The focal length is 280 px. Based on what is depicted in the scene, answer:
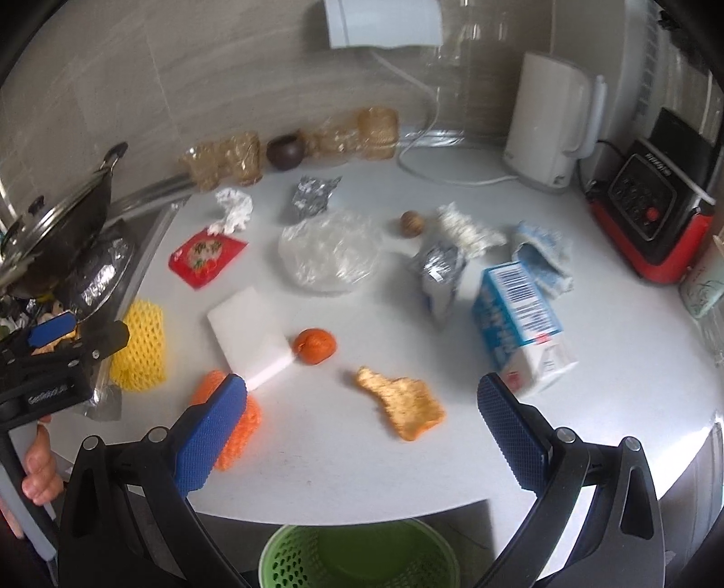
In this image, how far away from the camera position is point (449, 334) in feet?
0.845

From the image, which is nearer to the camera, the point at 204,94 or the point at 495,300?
the point at 495,300

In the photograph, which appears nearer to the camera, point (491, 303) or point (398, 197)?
point (491, 303)

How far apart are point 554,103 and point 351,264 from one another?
417mm

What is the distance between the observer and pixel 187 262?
13.38 inches

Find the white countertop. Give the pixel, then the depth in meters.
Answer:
(453, 462), 0.187 meters

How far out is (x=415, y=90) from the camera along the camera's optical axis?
1.371ft

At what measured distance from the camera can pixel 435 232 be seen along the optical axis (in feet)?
0.924

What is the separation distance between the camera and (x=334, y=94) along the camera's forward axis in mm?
415

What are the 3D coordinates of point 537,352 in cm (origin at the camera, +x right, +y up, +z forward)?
(12.8, -3.9, 17.1)

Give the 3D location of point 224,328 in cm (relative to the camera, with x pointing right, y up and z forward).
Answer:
(-13.8, -3.0, 25.7)

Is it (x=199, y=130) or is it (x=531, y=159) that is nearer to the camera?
(x=531, y=159)

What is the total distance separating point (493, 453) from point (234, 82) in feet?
2.133

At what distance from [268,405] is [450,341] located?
178mm

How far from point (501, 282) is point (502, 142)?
486mm

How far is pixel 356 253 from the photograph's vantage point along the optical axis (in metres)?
0.290

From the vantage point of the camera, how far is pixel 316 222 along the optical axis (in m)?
0.327

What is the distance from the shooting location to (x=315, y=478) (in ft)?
0.614
